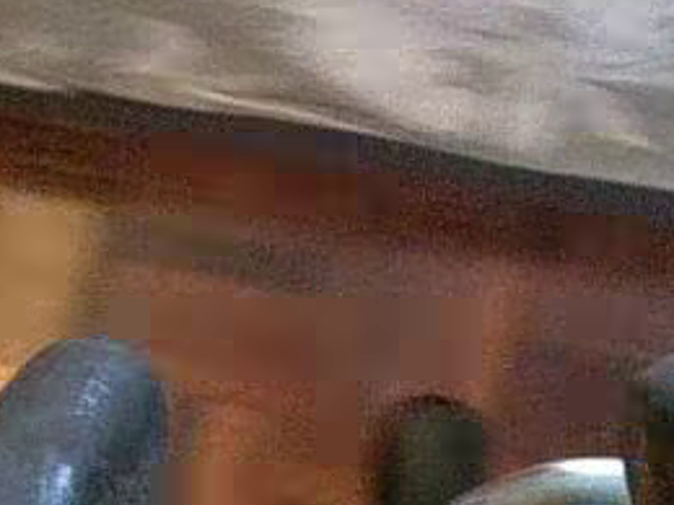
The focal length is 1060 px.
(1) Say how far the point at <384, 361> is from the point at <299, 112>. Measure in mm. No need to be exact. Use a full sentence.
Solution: From the point at <384, 361> to the point at <299, 112> it is 269 mm.
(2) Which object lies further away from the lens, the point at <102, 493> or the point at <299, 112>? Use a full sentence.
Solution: Comparing how far the point at <102, 493> and the point at <299, 112> are from the camera, the farther is the point at <299, 112>.
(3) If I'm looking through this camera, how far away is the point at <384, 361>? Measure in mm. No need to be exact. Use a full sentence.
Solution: The point at <384, 361> has a depth from the camera of 654 mm.
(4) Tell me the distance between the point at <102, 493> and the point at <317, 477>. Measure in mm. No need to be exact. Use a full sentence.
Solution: The vector from the point at <102, 493> to the point at <317, 477> has a length of 584 mm.
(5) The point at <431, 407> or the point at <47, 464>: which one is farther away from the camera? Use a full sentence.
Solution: Of the point at <431, 407> and the point at <47, 464>, the one farther from the camera is the point at <431, 407>.
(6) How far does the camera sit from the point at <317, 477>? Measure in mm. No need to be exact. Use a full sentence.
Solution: The z-distance from the camera to the point at <317, 477> is 643 mm.
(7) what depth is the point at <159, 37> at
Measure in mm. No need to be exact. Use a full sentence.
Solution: The range from the camera to the point at <159, 37> is 385 mm.
